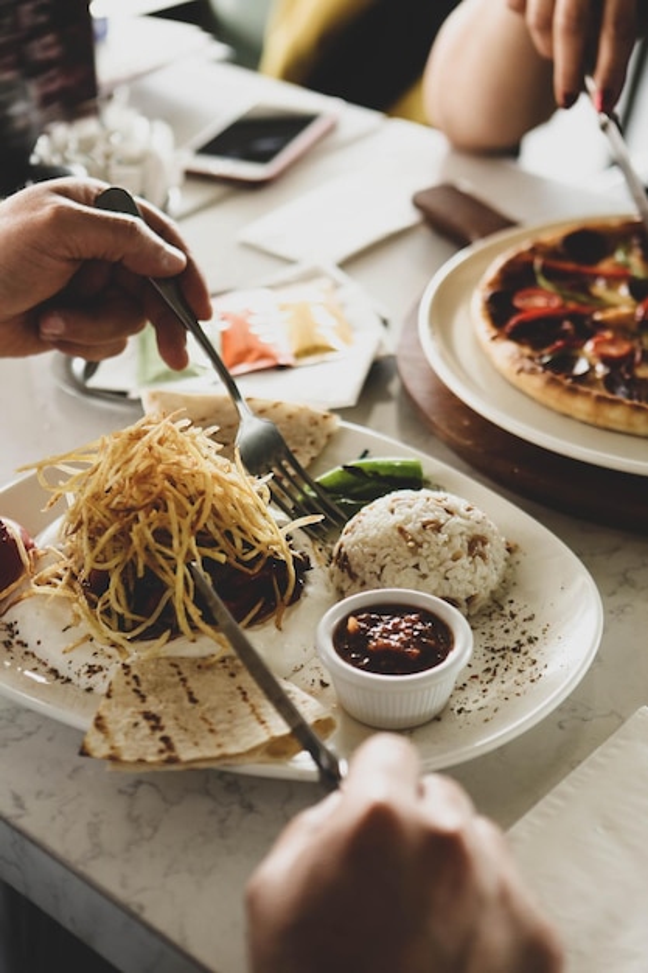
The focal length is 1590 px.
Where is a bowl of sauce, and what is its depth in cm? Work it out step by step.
Position in the image: (393, 655)
Edges: (317, 652), (470, 658)
Apparent size = sqrt((470 - 317)**2 + (658 - 652)**2) = 153 px
Real size ~ 6.3 cm
Depth = focal length * real size / apparent size = 1590 * 6.3 / 153 = 65.5 cm
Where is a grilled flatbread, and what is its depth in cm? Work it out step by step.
Position in the image: (193, 717)
Edges: (97, 717), (333, 720)
Apparent size = sqrt((333 - 97)**2 + (720 - 717)**2) = 236 px
Real size ~ 9.5 cm
Depth = focal length * real size / apparent size = 1590 * 9.5 / 236 = 64.0 cm
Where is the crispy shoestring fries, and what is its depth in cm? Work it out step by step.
Position in the image: (156, 527)
Edges: (34, 577), (268, 502)
Apparent size = sqrt((268 - 34)**2 + (577 - 502)**2) = 246 px
Real size ~ 11.1 cm
Depth = focal length * real size / apparent size = 1590 * 11.1 / 246 = 71.7 cm
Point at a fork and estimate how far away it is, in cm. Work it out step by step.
Position in the image: (252, 426)
Edges: (106, 190), (324, 532)
Apparent size = sqrt((324 - 106)**2 + (532 - 190)**2) = 406 px
Real size ~ 19.9 cm
Depth = focal length * real size / apparent size = 1590 * 19.9 / 406 = 77.9 cm
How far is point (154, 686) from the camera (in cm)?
66.1
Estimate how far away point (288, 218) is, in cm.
111.7
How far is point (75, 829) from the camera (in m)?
0.642
